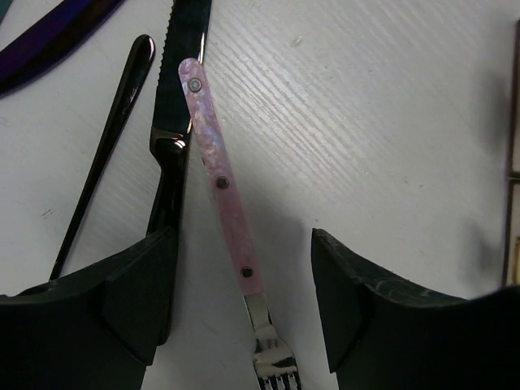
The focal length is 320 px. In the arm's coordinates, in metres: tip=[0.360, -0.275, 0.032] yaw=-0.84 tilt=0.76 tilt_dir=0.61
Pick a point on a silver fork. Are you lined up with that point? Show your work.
Silver fork: pixel (275, 361)
Where the gripper would land if lowered vertically: (240, 228)
Error right in the image ≈ 0.019 m
Error up in the image ≈ -0.080 m
Image right, in the arm's axes = (cos(yaw), sin(yaw)) = (cos(-0.84), sin(-0.84)) = (0.667, -0.745)
Image up, in the arm's axes = (-sin(yaw), cos(yaw)) = (0.745, 0.667)
Move = error right × image right + error up × image up = 0.019 × (0.667, -0.745) + (-0.080) × (0.745, 0.667) = (-0.047, -0.068) m
Goal = tip + move = (0.360, -0.275) + (-0.047, -0.068) = (0.313, -0.343) m
Distance to move = √((-0.047)² + (-0.068)²) = 0.083 m
Lined up (within 0.02 m)? 0.083 ≥ 0.02, so no
